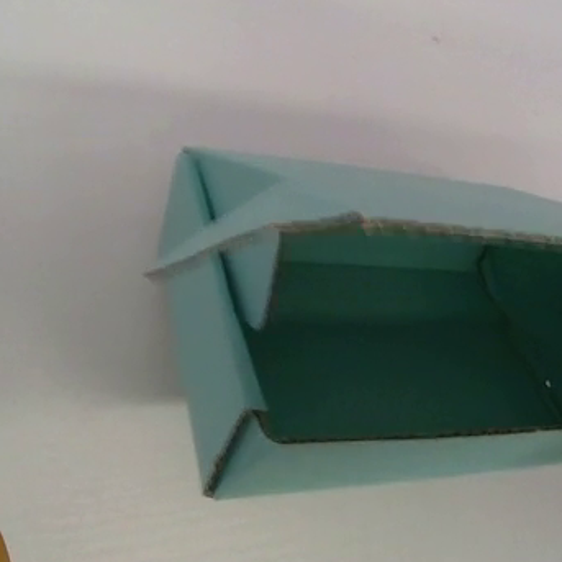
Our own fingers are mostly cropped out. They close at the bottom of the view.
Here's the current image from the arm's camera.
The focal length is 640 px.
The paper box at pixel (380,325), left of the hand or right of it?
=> I'm going with right.
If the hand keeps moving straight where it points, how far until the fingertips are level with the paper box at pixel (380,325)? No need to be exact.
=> 17 centimetres from the fingertips.
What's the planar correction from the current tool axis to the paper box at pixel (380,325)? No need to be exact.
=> It's 2 centimetres to the right and 4 centimetres down in the gripper's frame.
